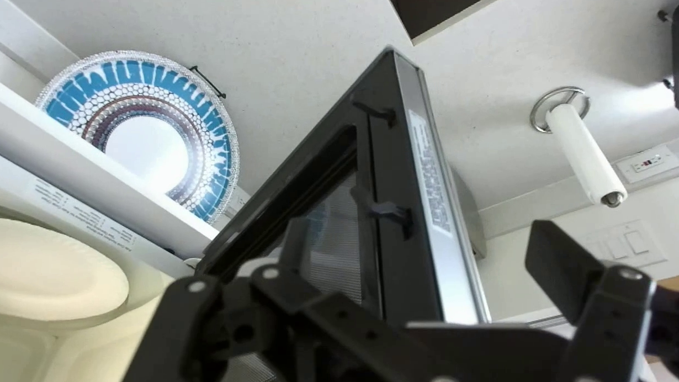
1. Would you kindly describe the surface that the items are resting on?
They appear to be on a light, pale countertop against a white wall.
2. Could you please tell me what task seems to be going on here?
Possibly operating a toaster oven or microwave
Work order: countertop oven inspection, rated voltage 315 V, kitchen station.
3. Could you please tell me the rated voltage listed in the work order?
315 V
4. Quick one: how much further out is pixel x=226, y=90 than pixel x=314, y=201, in cm? Number only.
59
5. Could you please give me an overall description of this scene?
The tilted view shows a black and silver appliance with dark knobs on a pale counter. To the left are a decorative plate with a blue and white pattern and a plain cream-white plate, while a white roll on a metal stand is to the right. Dark gripper parts fill much of the lower edge.
